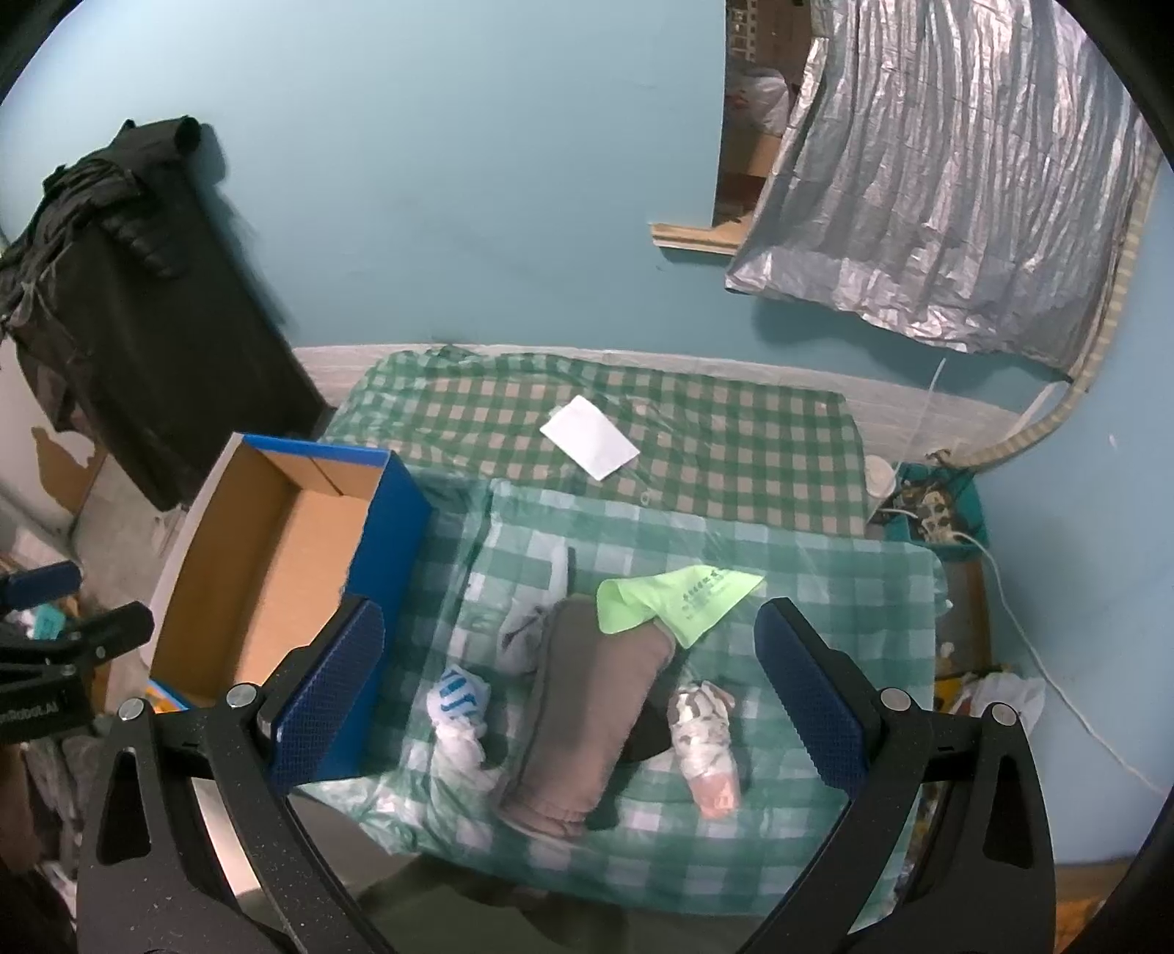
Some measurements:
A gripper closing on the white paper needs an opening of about 11 cm.
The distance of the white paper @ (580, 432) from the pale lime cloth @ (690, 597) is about 58 cm.
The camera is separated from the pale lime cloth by 38 cm.
